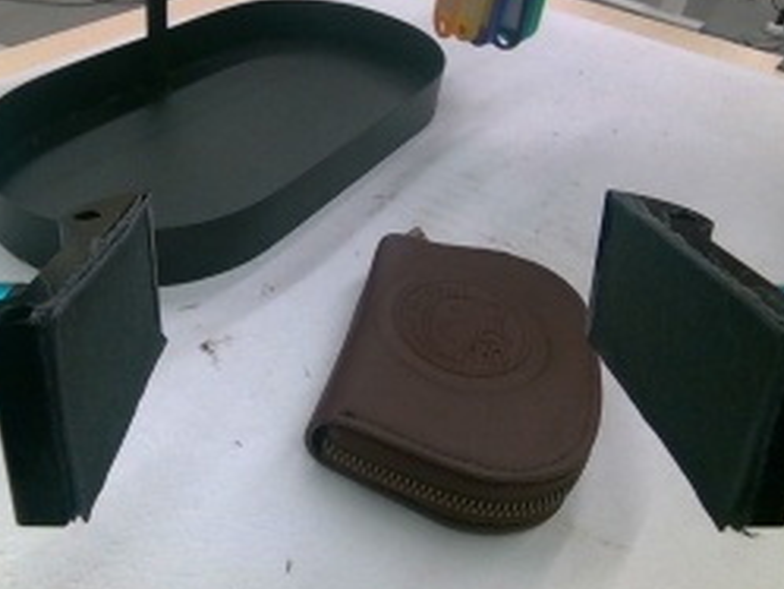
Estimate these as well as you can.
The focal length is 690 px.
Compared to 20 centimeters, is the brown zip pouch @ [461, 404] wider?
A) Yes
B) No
B
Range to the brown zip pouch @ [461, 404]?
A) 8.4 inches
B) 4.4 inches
A
